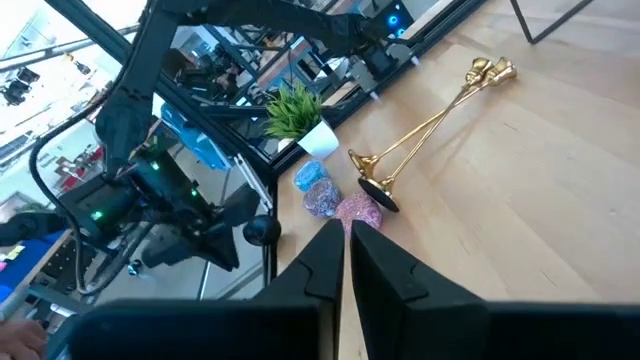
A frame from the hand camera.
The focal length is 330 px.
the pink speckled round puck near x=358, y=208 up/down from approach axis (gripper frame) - Down: 13.1 cm.
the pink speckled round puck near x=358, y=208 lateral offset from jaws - Right: 4.1 cm.
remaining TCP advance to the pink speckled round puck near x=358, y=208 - 28.7 cm.
